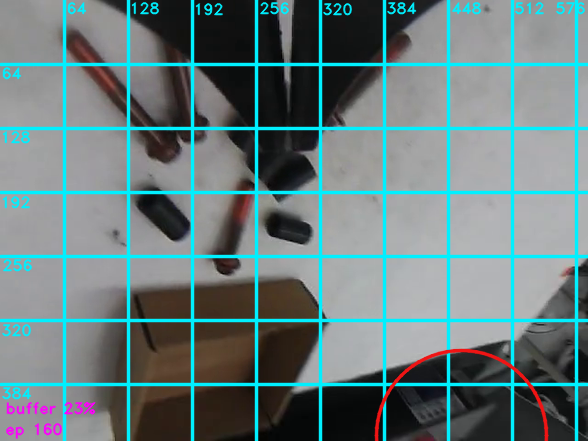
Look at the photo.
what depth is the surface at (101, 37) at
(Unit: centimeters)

18.6cm

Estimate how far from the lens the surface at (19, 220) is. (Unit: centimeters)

21.8cm

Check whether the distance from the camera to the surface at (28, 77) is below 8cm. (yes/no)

no

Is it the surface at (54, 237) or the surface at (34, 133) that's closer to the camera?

the surface at (34, 133)

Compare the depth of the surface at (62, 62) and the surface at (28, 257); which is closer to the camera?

the surface at (62, 62)

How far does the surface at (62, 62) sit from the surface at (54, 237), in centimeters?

8.7cm

